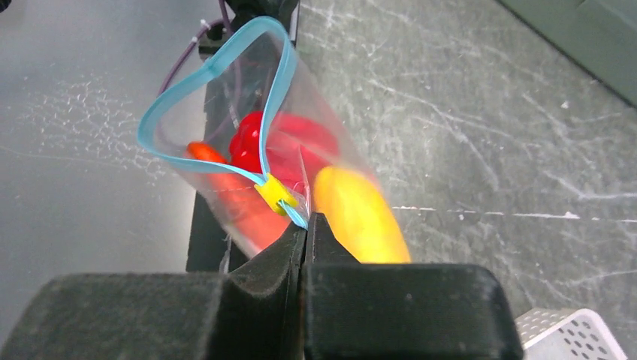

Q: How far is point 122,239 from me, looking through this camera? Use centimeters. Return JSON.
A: {"value_cm": 43.3}
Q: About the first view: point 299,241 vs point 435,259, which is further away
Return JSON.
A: {"value": "point 435,259"}
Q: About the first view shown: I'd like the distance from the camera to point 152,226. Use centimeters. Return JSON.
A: {"value_cm": 43.8}
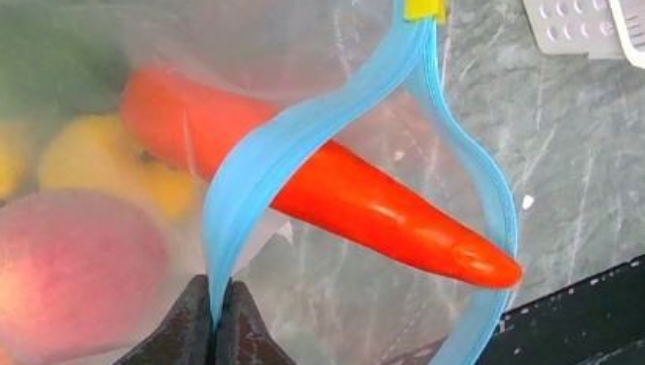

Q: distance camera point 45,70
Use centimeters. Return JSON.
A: {"value_cm": 34.9}
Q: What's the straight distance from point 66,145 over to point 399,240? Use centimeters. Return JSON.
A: {"value_cm": 19.2}
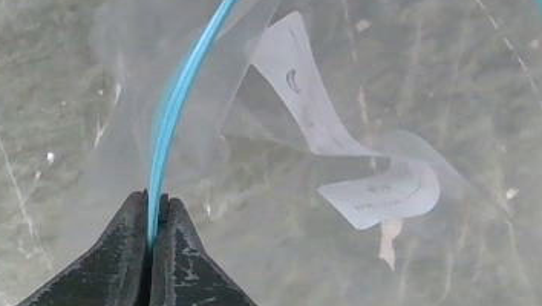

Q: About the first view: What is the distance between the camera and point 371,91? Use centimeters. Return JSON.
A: {"value_cm": 50.5}
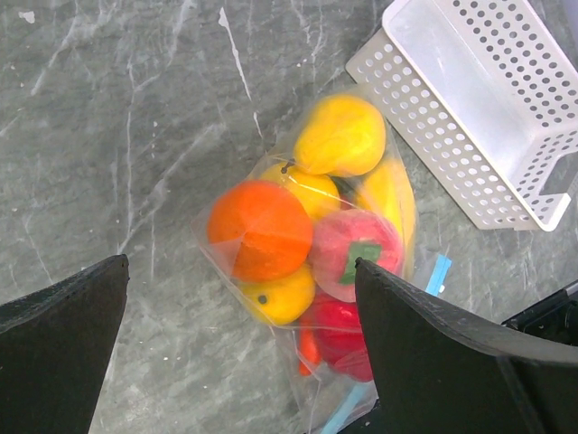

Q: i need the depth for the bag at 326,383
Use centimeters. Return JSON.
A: {"value_cm": 39.4}
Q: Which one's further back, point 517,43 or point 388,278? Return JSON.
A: {"value": "point 517,43"}
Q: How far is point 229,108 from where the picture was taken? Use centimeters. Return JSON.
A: {"value_cm": 38.6}
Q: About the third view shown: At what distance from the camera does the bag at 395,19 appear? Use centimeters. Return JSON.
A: {"value_cm": 41.7}
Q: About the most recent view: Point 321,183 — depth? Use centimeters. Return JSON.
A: {"value_cm": 32.5}
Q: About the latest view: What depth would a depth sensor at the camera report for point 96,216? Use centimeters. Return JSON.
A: {"value_cm": 31.9}
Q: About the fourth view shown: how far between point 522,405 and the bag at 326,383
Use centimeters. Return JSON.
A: {"value_cm": 36.3}
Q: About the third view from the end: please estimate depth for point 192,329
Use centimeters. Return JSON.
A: {"value_cm": 10.6}
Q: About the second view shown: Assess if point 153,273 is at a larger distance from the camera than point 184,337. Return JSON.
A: {"value": true}
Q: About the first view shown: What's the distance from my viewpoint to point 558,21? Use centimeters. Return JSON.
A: {"value_cm": 49.8}
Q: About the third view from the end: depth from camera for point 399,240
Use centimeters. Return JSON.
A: {"value_cm": 25.6}
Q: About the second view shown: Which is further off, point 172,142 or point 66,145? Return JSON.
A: {"value": "point 66,145"}
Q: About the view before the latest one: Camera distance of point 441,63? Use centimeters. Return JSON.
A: {"value_cm": 42.4}
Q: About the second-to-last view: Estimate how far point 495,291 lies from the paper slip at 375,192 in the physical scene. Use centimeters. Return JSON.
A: {"value_cm": 10.0}
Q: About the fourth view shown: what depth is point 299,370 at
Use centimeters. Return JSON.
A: {"value_cm": 37.7}
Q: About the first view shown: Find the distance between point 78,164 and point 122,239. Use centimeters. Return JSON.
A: {"value_cm": 12.9}
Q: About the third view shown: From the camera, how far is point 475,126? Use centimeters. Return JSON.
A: {"value_cm": 43.1}
